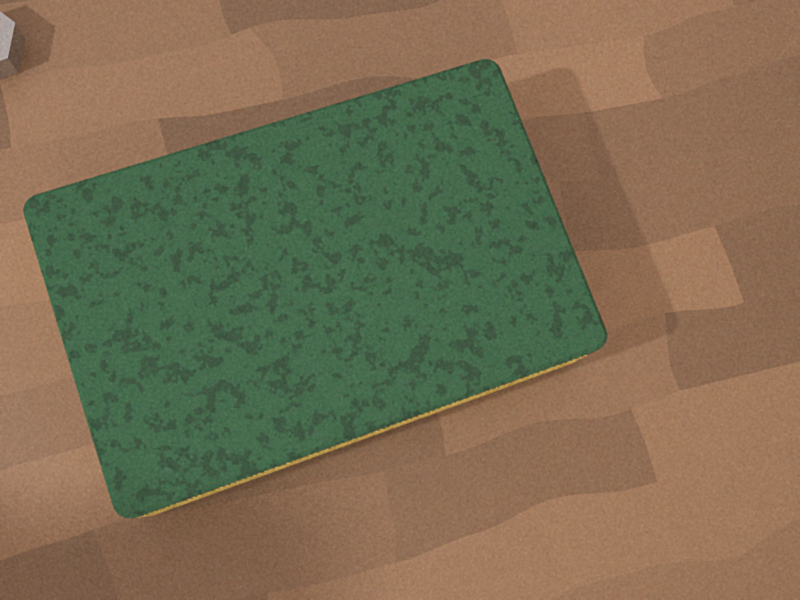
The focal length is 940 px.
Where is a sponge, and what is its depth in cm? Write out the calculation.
Location: (308, 285)
Edges: (69, 362), (558, 213)
Size in the image = √((558 - 69)² + (362 - 213)²) = 511 px
Physical size ≈ 10.9 cm
Distance = focal length × physical size / size in the image = 940 × 10.9 / 511 = 20.1 cm
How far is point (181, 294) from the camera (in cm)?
19.9
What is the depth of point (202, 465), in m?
0.192
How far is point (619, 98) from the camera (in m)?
0.246
